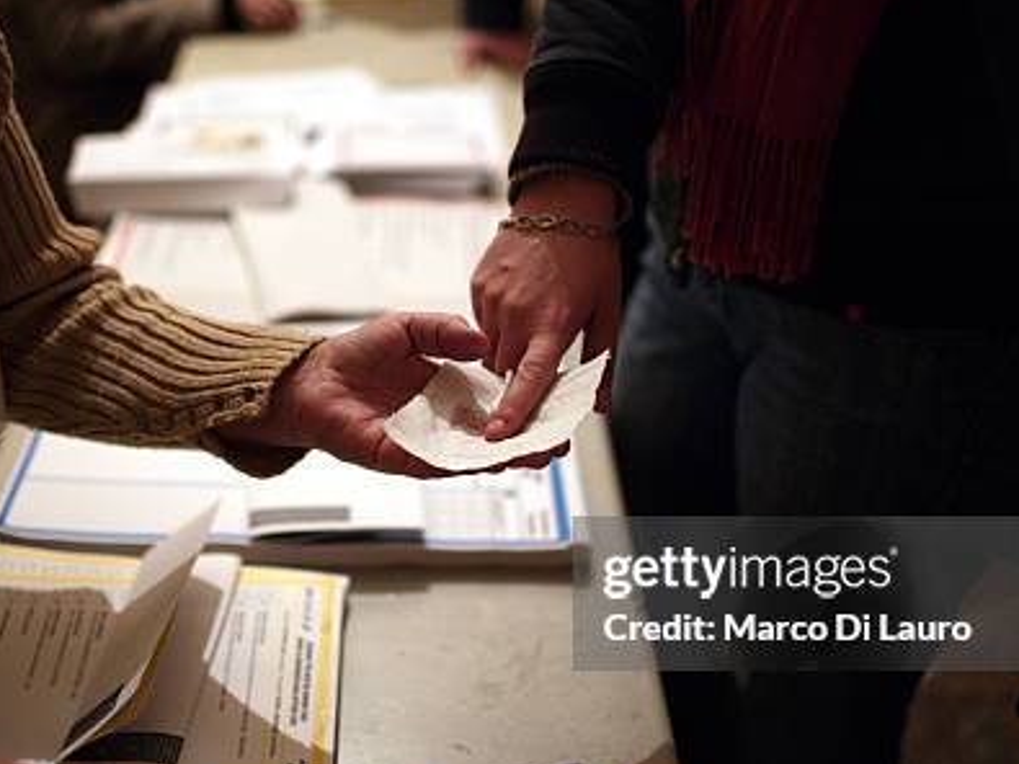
Q1. If you measured straight from the gold bracelet at (555, 225) to the book at (114, 669) with a ruler, what would you get?
A: 36.1 centimetres
B: 21.3 centimetres
C: 61.3 centimetres
A1. A: 36.1 centimetres

Q2. Guess how far the paper with text at (16, 643) is from the lens.
A: 115.8 centimetres
B: 73.2 centimetres
C: 290.0 centimetres
D: 183.3 centimetres
A2. A: 115.8 centimetres

Q3. What's the camera depth reading for the book at (114, 669)?
A: 23.1 centimetres
B: 240.8 centimetres
C: 50.4 centimetres
D: 110.2 centimetres
A3. D: 110.2 centimetres

